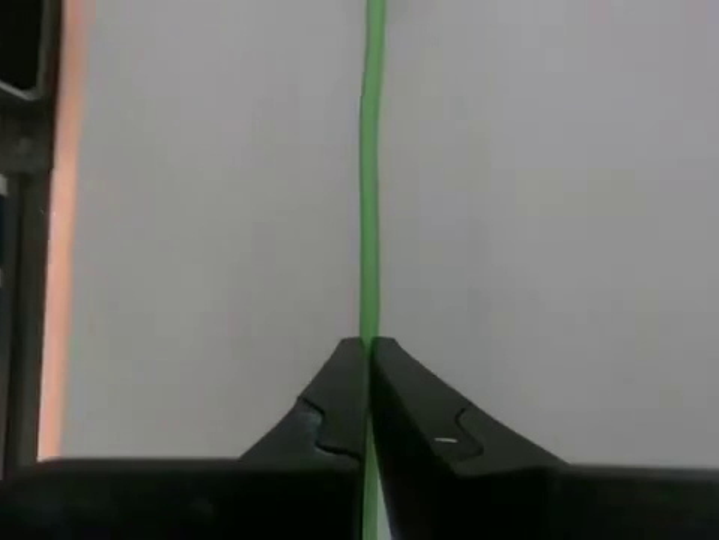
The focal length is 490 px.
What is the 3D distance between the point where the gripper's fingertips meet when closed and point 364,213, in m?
0.046

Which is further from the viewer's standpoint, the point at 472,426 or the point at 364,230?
the point at 364,230

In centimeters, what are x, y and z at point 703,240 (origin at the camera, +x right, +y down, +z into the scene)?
(8.6, -0.7, 12.6)

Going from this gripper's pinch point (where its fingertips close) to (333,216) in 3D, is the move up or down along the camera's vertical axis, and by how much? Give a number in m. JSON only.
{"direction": "up", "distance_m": 0.035}

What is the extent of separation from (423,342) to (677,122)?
0.087m

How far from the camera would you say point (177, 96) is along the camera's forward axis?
0.500ft

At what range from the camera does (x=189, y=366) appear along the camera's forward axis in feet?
0.476

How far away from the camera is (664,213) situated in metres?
0.128

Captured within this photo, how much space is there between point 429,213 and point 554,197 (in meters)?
0.033

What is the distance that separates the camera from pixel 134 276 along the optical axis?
0.150m

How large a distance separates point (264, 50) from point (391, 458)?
0.125 metres

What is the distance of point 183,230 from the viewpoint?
149 mm

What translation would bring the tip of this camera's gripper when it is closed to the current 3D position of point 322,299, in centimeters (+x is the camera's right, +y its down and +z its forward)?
(-1.4, -1.1, 3.1)

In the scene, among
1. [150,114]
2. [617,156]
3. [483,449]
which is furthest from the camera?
[150,114]

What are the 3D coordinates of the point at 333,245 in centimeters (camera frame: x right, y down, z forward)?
(-0.8, -0.7, 14.1)

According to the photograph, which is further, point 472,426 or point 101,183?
point 101,183

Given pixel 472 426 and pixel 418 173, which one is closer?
pixel 472 426

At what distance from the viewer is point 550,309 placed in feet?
0.428

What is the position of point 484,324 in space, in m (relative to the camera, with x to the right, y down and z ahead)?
(0.033, 0.015, 0.133)

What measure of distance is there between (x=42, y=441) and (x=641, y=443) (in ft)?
0.581

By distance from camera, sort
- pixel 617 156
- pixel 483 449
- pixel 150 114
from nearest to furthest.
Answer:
pixel 483 449 → pixel 617 156 → pixel 150 114

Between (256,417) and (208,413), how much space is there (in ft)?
0.051

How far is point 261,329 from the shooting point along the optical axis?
0.467 ft

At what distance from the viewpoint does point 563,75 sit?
135 millimetres

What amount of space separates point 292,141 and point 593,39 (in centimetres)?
8.7

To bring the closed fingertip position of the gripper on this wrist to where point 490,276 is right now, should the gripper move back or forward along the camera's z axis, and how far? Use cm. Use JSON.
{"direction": "forward", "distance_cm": 2.4}

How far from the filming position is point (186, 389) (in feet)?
0.475
